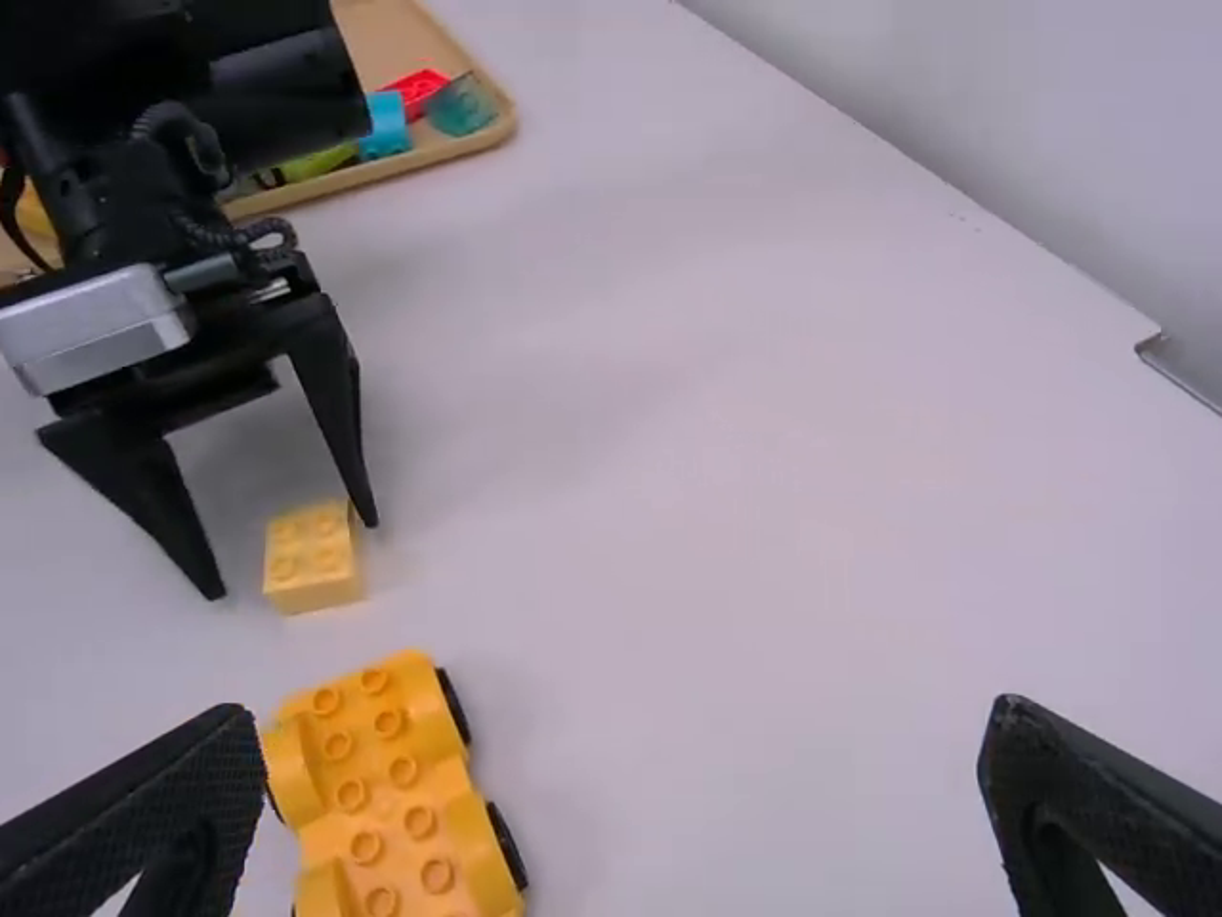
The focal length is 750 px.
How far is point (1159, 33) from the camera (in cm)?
35.5
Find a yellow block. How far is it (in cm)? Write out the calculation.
Location: (312, 558)
Edge pixels: (303, 506), (317, 608)
Span in the image = √((317 - 303)² + (608 - 506)²) = 103 px
Actual span ≈ 3.9 cm
Distance = focal length · actual span / span in the image = 750 · 3.9 / 103 = 28.4 cm
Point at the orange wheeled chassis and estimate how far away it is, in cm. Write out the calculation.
Location: (398, 793)
Edge pixels: (284, 822), (473, 781)
Span in the image = √((473 - 284)² + (822 - 781)²) = 193 px
Actual span ≈ 5.6 cm
Distance = focal length · actual span / span in the image = 750 · 5.6 / 193 = 21.8 cm
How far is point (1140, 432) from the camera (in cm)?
33.8
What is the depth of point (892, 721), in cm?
25.8
